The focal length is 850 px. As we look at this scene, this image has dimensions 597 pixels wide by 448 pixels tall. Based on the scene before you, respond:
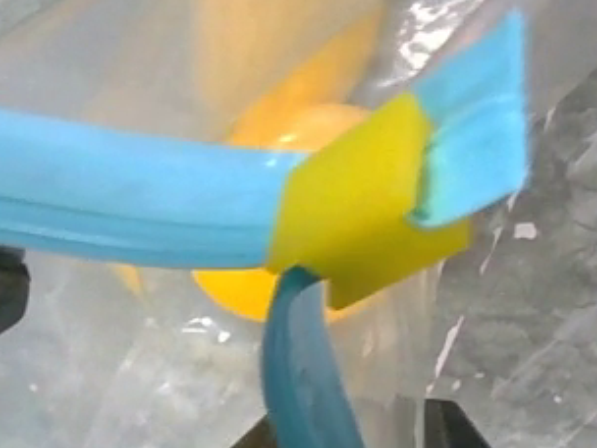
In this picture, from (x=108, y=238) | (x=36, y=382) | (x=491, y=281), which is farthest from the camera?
(x=36, y=382)

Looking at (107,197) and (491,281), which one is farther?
(491,281)

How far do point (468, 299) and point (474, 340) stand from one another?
15 mm

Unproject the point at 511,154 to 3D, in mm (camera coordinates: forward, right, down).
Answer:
(66, 17, -5)

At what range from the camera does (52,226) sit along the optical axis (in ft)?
0.27

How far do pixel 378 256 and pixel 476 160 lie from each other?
0.041 ft

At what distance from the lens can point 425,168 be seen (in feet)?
0.22

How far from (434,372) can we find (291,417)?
0.739ft

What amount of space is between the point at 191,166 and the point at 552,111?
0.24 m

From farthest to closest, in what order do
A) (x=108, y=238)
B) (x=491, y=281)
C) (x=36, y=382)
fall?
1. (x=36, y=382)
2. (x=491, y=281)
3. (x=108, y=238)

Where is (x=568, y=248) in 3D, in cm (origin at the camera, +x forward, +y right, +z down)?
(29.0, 9.4, 0.8)

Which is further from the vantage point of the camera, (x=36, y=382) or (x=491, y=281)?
(x=36, y=382)

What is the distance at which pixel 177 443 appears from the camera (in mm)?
338

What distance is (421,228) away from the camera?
0.224 ft

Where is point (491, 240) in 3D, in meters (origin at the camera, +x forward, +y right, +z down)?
(0.299, 0.069, 0.006)

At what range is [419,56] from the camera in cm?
29.8

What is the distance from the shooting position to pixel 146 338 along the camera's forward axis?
1.126 ft

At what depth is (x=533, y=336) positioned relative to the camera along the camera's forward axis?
0.962ft

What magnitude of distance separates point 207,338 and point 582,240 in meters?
0.15

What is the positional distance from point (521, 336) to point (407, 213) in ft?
0.79

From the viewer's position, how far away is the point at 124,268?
0.35 meters

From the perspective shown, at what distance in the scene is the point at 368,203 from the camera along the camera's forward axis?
0.229ft
